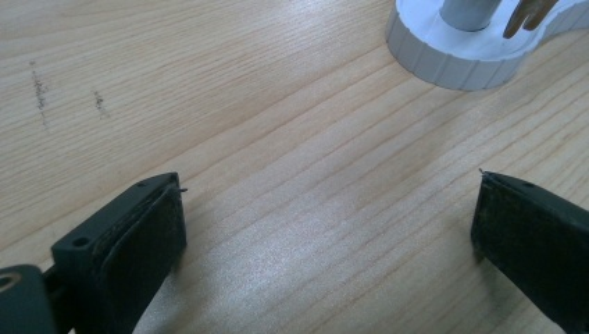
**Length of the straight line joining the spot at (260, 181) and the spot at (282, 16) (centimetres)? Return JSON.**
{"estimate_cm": 8.7}

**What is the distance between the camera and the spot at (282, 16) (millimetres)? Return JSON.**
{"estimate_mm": 144}

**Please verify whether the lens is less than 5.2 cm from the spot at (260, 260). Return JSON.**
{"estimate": false}

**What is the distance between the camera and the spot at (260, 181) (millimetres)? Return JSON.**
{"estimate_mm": 105}

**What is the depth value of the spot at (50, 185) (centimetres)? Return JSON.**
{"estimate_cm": 10.5}

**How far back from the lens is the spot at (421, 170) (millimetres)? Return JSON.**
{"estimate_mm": 106}

